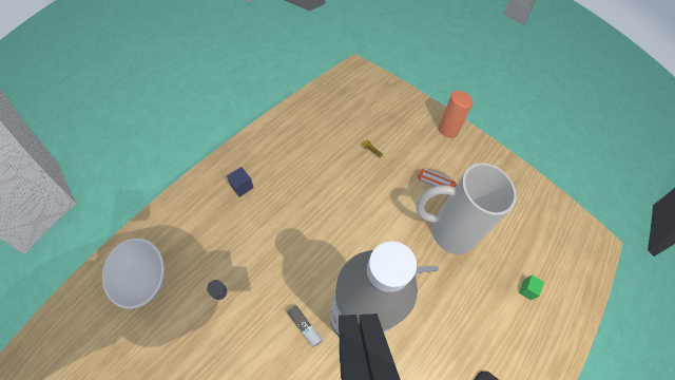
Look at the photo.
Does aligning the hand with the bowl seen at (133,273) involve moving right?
no
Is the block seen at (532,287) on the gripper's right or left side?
right
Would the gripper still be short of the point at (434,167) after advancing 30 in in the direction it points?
no
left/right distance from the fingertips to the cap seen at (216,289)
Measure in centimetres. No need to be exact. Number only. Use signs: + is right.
-14
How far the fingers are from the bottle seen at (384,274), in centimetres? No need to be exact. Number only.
8
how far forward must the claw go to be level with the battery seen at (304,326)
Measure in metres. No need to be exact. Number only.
0.22
